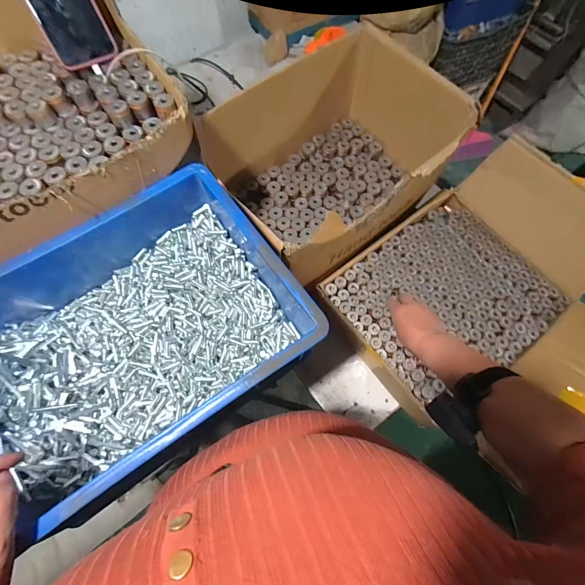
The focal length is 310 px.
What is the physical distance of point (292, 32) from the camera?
40.40 inches

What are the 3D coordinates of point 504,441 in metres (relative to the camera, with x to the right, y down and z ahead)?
(0.238, 0.167, 0.348)

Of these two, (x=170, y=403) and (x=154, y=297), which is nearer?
(x=170, y=403)

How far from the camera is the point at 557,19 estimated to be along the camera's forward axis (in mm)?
1553

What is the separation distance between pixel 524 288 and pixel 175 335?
0.695 metres

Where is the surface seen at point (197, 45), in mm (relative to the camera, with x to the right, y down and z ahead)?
(-336, -876, 1101)

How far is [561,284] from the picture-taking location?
0.643 meters

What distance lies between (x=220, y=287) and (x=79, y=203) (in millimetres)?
201

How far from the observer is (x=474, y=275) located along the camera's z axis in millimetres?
646

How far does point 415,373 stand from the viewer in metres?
0.594

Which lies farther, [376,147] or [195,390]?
[376,147]

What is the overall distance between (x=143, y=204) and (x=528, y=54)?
7.534 ft

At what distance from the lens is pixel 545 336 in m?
0.612

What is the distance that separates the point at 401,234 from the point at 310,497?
0.611 metres

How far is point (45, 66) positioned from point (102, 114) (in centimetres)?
11.2

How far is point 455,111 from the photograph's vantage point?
61.4cm

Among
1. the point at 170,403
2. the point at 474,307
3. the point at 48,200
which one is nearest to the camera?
the point at 48,200

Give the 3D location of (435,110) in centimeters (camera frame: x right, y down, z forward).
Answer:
(29.9, -38.0, 64.8)

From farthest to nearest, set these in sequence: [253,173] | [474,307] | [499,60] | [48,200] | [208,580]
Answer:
[499,60] → [253,173] → [474,307] → [48,200] → [208,580]

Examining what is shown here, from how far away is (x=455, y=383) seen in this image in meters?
0.417

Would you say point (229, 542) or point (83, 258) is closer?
point (229, 542)

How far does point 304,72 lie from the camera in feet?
2.045

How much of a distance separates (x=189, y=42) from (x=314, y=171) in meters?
0.744
